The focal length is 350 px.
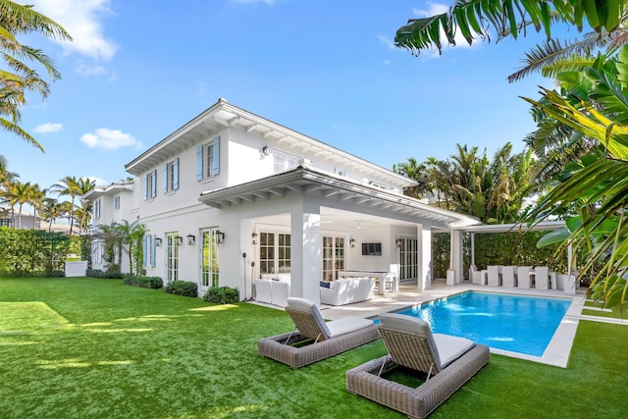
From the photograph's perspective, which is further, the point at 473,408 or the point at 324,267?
the point at 324,267

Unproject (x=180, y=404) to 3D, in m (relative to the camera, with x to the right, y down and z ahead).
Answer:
(-1.77, 2.58, 4.57)

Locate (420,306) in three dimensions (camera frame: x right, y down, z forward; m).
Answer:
(3.81, 3.48, 12.41)

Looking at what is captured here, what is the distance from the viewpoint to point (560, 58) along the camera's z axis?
10312 mm

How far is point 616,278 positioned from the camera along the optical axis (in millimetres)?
2781

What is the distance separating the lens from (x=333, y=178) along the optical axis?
383 inches

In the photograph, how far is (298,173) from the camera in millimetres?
8797

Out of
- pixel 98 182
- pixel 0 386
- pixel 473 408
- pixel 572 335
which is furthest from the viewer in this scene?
pixel 98 182

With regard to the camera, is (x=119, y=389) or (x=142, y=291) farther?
(x=142, y=291)

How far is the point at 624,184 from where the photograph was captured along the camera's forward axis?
198cm

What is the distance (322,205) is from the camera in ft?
34.2

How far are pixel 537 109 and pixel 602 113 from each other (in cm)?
434

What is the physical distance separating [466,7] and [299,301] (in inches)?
197

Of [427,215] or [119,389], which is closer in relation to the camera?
[119,389]

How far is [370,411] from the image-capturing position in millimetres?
4336

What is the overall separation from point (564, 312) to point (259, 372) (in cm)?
1081

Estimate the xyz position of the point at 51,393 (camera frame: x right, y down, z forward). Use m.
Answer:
(-3.74, 2.63, 4.93)

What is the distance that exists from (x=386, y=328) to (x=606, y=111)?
3639 millimetres

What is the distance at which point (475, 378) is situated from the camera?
537 cm

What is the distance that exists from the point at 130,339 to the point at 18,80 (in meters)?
10.6

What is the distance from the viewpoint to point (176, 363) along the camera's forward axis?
6.14 meters

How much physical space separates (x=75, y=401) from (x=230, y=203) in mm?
8634

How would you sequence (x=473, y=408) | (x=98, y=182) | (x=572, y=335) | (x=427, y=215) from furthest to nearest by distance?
(x=98, y=182), (x=427, y=215), (x=572, y=335), (x=473, y=408)
